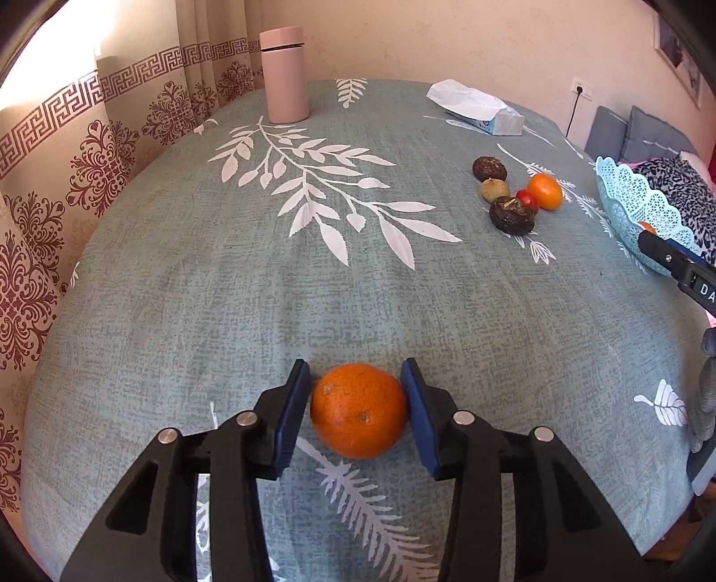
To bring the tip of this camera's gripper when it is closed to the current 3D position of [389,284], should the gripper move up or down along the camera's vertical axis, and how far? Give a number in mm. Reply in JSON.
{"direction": "up", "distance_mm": 41}

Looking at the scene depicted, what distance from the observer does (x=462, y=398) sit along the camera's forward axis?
0.403ft

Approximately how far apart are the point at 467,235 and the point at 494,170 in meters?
0.11

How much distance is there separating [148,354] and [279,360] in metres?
0.08

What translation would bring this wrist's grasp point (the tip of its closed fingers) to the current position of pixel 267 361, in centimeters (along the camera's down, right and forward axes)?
(-0.1, -4.4, 0.3)

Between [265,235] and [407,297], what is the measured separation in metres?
0.11

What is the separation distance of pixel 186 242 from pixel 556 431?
279mm

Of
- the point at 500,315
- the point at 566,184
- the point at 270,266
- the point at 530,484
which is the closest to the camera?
the point at 530,484

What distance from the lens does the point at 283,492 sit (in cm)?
9.5

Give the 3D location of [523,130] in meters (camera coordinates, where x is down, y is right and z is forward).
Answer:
(-0.329, 0.334, 0.397)

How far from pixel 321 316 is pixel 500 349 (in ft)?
0.34

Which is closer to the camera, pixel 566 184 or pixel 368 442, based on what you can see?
pixel 368 442

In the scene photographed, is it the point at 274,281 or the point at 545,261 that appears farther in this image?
the point at 545,261

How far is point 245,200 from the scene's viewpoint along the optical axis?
22.5cm

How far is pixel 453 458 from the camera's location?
64 mm

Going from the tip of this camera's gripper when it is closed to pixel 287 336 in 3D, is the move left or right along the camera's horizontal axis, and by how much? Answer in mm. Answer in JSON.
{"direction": "left", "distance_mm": 36}

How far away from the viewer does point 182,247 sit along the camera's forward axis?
18.2 centimetres

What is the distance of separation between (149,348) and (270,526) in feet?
0.38

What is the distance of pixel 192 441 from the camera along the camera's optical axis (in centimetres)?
6.6

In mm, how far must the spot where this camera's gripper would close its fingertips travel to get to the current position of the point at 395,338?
28

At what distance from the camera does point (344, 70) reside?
2.749 ft

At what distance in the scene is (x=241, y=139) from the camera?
0.980ft

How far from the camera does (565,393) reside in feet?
0.39

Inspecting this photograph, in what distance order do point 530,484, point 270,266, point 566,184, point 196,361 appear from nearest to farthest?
point 530,484 < point 196,361 < point 270,266 < point 566,184

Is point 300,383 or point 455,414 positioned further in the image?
point 300,383

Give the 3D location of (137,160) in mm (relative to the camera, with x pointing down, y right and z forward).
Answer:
(-257, -413, 354)

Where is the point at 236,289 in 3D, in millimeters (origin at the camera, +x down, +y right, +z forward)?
(-4, -74, 161)
